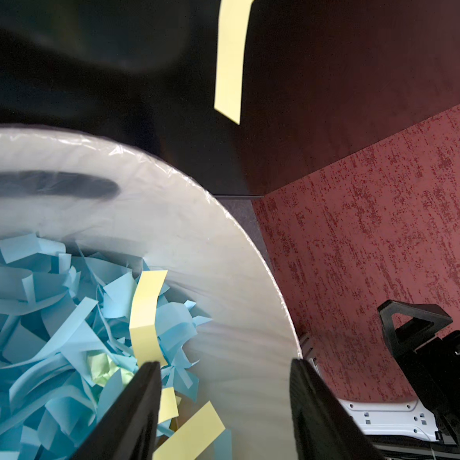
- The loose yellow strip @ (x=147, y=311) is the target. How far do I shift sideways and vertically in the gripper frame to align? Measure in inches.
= left by 2.3; down by 2.0
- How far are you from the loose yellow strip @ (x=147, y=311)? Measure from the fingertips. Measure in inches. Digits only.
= 4.4
